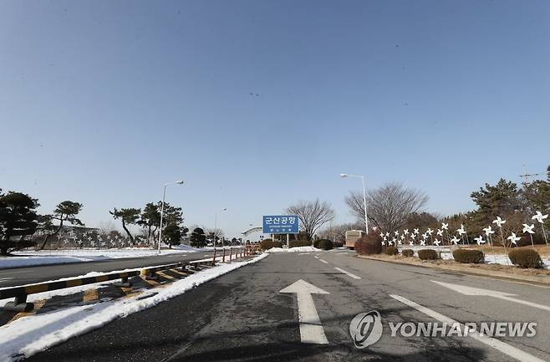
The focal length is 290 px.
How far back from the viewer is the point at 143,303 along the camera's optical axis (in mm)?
5297

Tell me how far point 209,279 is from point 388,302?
568 centimetres

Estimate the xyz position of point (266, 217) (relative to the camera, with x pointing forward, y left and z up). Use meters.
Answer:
(48.88, 1.47, -6.15)

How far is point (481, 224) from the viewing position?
40.1m

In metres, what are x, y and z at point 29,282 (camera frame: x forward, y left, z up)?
(9.30, 7.81, -3.22)

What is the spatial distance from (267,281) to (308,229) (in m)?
55.5

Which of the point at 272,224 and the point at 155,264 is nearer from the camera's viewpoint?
the point at 155,264

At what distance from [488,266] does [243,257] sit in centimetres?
1957

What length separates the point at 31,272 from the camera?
1328 centimetres

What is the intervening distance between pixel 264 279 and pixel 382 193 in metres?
33.1

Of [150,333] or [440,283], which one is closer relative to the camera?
[150,333]

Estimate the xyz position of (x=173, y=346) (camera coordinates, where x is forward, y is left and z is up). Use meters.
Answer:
(3.19, 1.11, -1.81)

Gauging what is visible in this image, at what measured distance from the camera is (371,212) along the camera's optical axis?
3975 cm

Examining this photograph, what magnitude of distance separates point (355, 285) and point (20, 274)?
13.5 m

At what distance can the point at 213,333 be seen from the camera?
12.1ft

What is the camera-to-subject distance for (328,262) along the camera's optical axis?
686 inches

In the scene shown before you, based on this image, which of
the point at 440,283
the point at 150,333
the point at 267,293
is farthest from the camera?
the point at 440,283

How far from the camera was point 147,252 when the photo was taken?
37.6 m

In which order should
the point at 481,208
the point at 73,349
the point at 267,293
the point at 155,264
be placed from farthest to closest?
the point at 481,208, the point at 155,264, the point at 267,293, the point at 73,349

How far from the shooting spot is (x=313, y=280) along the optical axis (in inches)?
358

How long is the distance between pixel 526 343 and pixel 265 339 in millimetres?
2909

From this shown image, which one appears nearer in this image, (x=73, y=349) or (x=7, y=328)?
(x=73, y=349)

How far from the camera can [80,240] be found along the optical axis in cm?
6831
